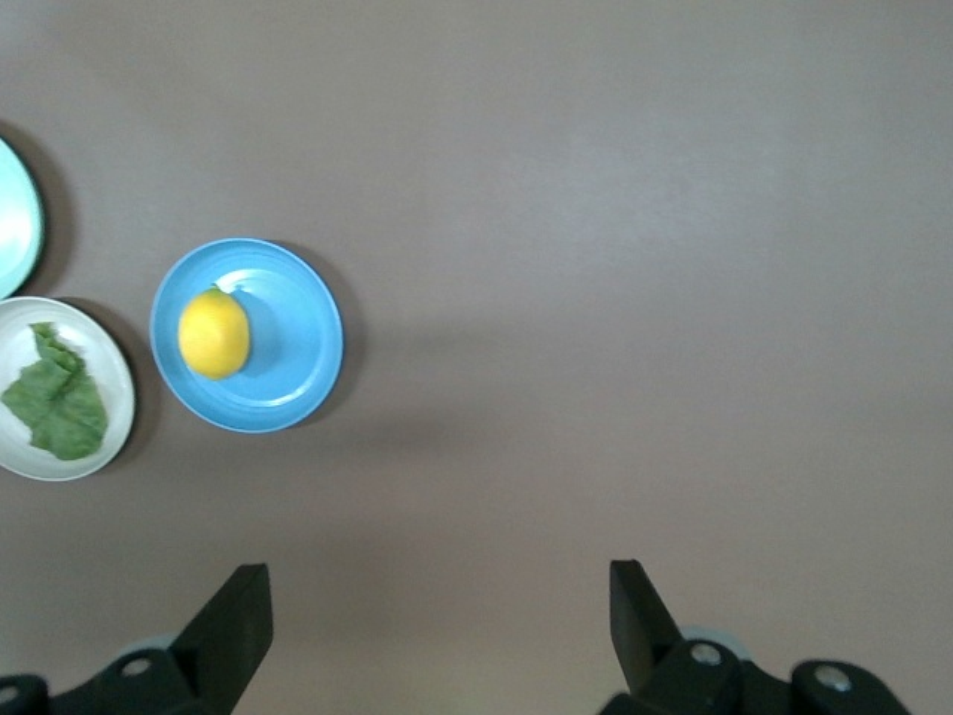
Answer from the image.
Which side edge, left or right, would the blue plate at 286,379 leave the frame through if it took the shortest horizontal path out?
left
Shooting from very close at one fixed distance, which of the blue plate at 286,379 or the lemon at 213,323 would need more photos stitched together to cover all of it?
the blue plate
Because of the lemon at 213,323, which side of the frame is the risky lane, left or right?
left
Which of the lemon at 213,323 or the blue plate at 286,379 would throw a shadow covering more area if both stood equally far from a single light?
the blue plate
